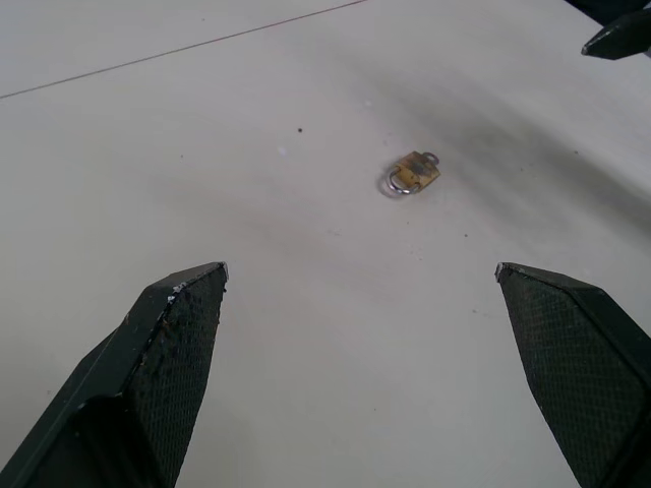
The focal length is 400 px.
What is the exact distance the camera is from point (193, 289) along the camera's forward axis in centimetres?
8.0

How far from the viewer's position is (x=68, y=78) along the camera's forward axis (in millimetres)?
215

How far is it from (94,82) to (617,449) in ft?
0.863

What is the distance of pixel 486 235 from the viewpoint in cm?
23.5

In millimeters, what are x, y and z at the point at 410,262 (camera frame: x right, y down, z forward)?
(44, 9, 208)

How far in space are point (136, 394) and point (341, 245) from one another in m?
0.149

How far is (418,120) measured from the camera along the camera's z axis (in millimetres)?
278

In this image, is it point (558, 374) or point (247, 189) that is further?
point (247, 189)

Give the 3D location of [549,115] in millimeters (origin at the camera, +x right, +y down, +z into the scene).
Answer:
(183, -107, 325)

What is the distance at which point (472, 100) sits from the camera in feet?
1.017

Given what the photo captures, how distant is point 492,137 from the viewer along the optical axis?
29.0 centimetres

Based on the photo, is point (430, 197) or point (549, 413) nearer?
point (549, 413)

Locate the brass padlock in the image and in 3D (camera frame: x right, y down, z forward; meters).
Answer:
[414, 174], at (0.053, -0.042, 0.239)

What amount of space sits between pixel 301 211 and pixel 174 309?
140 mm

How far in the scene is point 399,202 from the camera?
231mm

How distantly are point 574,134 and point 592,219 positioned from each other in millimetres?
88

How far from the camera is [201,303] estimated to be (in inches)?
3.32

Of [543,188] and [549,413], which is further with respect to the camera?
[543,188]
